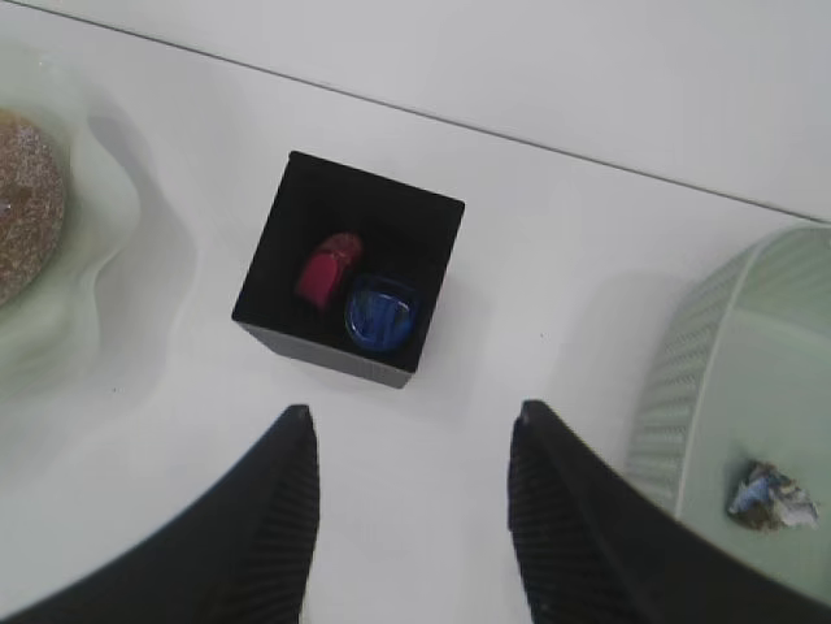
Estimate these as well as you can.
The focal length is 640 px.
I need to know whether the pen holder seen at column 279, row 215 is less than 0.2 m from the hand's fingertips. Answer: Yes
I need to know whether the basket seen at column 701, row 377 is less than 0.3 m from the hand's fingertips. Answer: Yes
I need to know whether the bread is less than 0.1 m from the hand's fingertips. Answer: No
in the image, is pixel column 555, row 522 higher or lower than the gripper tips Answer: Lower
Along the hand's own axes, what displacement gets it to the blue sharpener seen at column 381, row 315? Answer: 0.012 m to the left / 0.070 m down / 0.182 m forward
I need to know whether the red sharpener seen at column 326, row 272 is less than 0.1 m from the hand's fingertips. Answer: No
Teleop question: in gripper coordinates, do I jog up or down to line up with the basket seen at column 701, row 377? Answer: Down
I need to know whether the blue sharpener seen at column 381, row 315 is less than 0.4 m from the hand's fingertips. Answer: Yes
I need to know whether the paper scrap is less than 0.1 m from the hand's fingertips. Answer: No
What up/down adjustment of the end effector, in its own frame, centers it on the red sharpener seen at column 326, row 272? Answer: 0.038 m down
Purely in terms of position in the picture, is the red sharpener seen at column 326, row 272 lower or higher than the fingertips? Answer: Higher
